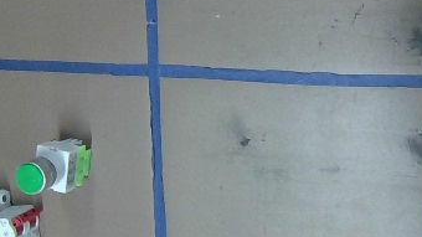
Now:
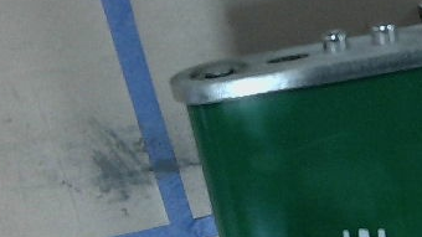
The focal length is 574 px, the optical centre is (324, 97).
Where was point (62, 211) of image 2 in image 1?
[387, 54]
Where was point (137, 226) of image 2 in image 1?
out of view
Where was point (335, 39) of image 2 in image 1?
out of view
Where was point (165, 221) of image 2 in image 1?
out of view
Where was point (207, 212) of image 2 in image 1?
out of view
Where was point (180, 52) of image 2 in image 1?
out of view
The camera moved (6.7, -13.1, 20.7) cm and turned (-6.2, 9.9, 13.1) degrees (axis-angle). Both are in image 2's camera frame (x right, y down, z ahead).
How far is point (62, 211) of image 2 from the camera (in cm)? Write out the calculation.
In image 1: (387, 54)
Lens distortion: small
With the camera's turn undone = (387, 54) rotated by (6.2, -9.9, -13.1) degrees = (270, -11)
Disparity in y = -11 - 211 = -222 px
Pixels from centre = -11 - 97 = -108 px
Depth = (focal length * move down - pixels from centre * move ahead) / disparity = (574 * (-13.1) - (-108) * 20.7) / (-222) = (-7519.4 - (-2235.6)) / (-222) = -5283.8 / (-222) = 23.8 cm
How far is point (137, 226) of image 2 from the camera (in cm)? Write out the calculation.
In image 1: out of view, so can't triangulate
Estimated depth ≈ 24.3 cm
